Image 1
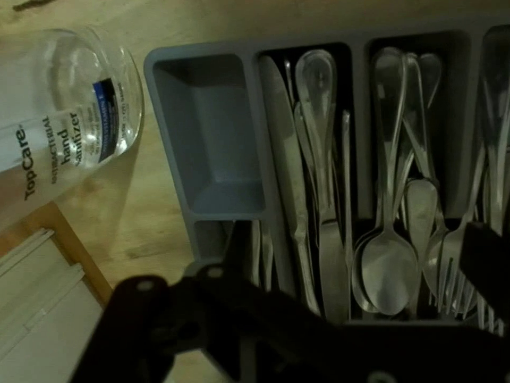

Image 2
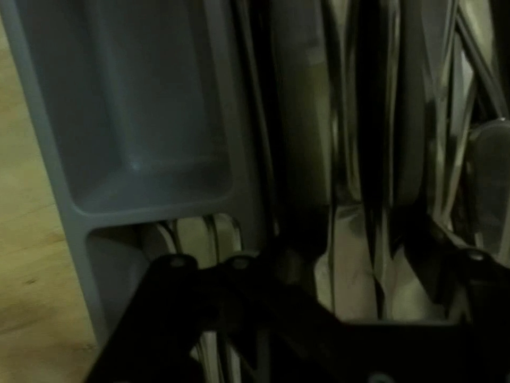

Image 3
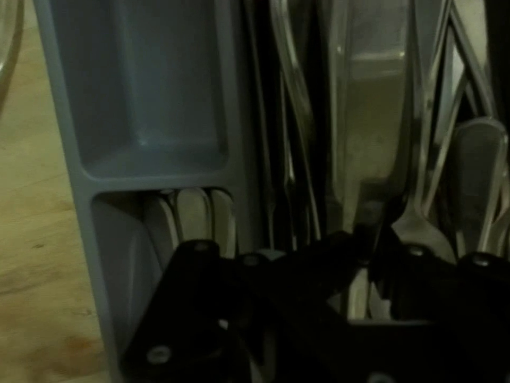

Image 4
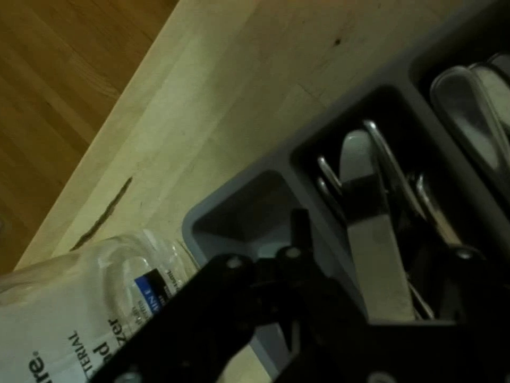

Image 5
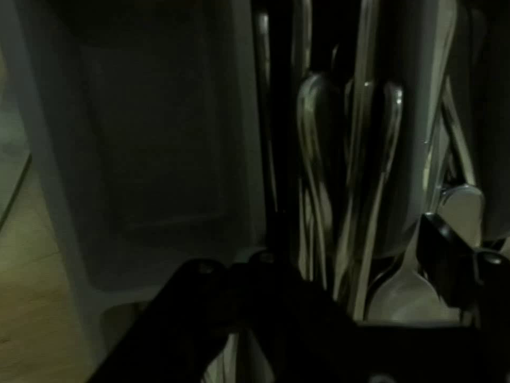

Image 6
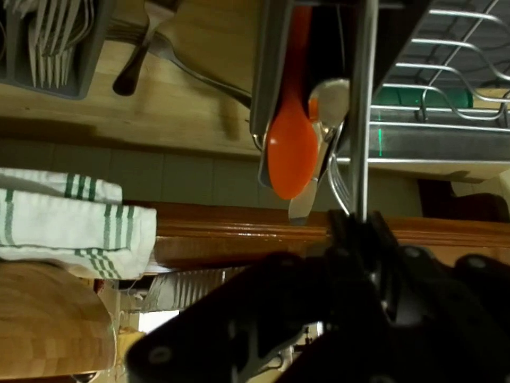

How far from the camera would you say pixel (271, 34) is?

172 millimeters.

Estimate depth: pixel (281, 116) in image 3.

153 millimeters.

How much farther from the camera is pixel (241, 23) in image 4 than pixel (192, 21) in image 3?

47 millimeters.

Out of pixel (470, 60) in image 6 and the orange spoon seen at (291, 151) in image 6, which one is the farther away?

Pixel (470, 60) in image 6.

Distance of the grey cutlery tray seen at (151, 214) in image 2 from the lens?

145 millimeters.

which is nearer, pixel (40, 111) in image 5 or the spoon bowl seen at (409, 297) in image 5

Pixel (40, 111) in image 5.

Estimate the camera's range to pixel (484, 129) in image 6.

389 millimeters.

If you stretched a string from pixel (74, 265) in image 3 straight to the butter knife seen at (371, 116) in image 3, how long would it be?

176 millimeters.

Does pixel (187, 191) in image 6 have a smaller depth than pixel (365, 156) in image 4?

No.

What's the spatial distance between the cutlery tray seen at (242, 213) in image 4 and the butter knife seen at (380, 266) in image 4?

107 millimeters.

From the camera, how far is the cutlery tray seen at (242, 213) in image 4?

236 millimeters.

